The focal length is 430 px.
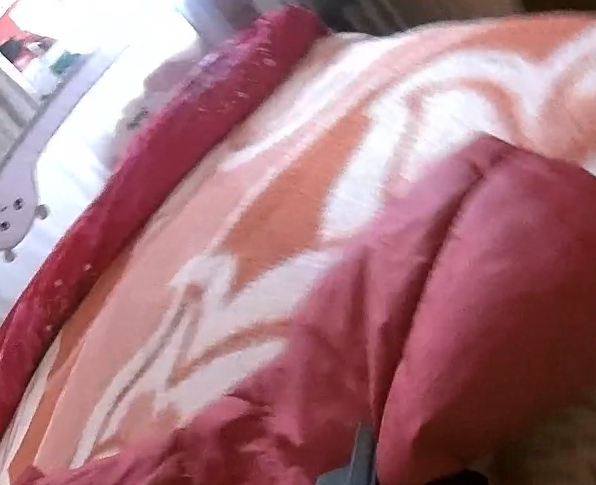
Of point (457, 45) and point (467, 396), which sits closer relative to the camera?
point (467, 396)

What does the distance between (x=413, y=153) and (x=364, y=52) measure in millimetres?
348

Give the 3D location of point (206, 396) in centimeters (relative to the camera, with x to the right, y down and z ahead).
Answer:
(-6.9, 10.6, 29.0)

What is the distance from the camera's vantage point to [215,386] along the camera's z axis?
0.952 feet

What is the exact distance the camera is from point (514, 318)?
8.7cm

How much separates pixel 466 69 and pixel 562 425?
0.299 metres

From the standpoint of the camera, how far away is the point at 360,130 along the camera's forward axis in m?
0.384

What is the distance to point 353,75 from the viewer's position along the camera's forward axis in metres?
0.520

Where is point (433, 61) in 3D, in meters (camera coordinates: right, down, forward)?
(0.121, -0.183, 0.382)

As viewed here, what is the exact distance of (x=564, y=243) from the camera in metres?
0.090

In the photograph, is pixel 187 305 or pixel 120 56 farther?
pixel 120 56

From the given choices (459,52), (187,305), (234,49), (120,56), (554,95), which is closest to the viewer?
(554,95)

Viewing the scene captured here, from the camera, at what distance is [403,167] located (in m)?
0.285

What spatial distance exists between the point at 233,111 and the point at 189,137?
98mm

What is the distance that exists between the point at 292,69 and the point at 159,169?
1.036 ft

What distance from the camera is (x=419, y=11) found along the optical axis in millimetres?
1830

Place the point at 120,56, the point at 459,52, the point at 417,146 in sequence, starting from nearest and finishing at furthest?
the point at 417,146, the point at 459,52, the point at 120,56

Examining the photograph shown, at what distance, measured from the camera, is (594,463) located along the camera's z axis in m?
0.092

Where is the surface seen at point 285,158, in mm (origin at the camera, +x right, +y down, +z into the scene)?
(-16, -95, 483)

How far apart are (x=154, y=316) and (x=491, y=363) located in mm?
425

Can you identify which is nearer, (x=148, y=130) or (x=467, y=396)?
(x=467, y=396)

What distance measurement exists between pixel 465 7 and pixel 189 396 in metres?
1.836

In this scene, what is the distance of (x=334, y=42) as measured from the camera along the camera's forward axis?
0.760 metres
